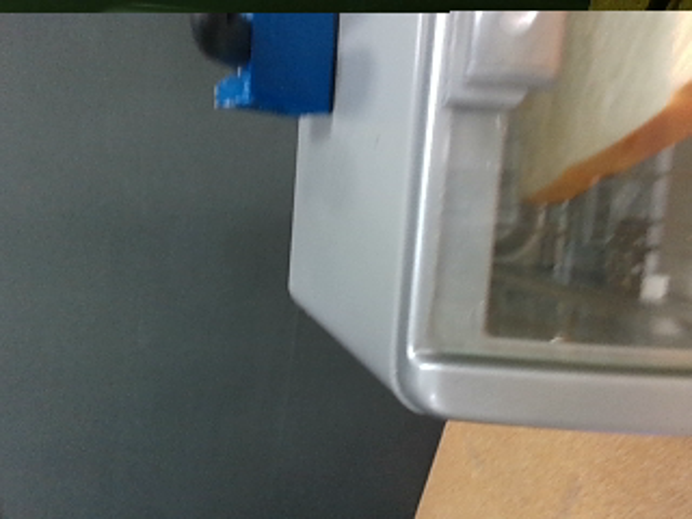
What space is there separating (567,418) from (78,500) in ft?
1.931

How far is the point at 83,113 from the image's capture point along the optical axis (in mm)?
509

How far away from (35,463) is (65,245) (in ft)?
0.732

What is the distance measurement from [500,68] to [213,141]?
423mm

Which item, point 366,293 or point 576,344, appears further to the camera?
point 366,293

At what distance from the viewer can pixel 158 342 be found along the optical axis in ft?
1.989

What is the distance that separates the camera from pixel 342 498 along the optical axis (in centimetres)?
74.4

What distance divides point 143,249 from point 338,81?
1.097 ft

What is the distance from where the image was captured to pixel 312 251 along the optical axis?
33.0 centimetres

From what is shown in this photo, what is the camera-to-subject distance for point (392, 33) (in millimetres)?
224

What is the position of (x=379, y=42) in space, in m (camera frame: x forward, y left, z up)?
(0.237, -0.008, 0.077)

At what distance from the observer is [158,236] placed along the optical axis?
56.5 cm

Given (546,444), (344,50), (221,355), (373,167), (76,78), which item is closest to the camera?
(373,167)

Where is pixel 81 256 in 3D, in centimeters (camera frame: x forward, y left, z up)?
(55.5, 23.0, 0.2)

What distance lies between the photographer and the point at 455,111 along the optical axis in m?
0.197

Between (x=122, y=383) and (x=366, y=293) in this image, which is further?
(x=122, y=383)

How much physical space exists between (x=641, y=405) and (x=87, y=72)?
450mm

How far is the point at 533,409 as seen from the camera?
0.668ft

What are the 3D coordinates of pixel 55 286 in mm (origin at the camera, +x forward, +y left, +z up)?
(560, 254, -24)

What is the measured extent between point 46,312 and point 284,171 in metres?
0.235

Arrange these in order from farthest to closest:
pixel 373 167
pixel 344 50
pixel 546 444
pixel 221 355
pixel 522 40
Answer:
pixel 221 355 → pixel 546 444 → pixel 344 50 → pixel 373 167 → pixel 522 40

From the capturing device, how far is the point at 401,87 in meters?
0.216

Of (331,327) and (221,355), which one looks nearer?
(331,327)
